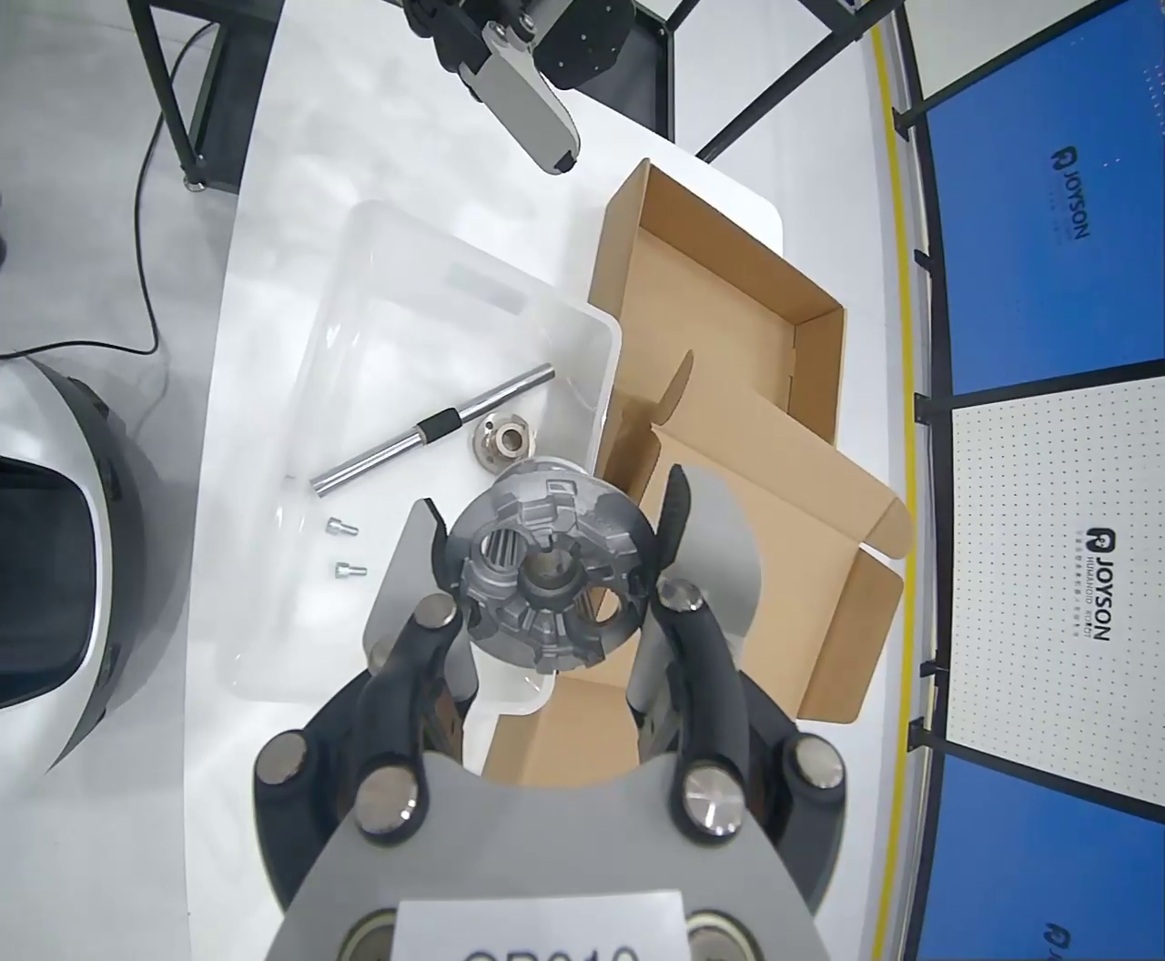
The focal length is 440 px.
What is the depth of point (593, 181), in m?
0.469
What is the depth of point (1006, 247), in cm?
155.1
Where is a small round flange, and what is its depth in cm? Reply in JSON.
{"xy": [501, 438], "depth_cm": 37.5}
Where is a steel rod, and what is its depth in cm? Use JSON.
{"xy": [432, 428], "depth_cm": 36.3}
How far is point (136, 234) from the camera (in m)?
0.788
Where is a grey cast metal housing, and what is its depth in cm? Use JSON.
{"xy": [546, 569], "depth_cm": 11.4}
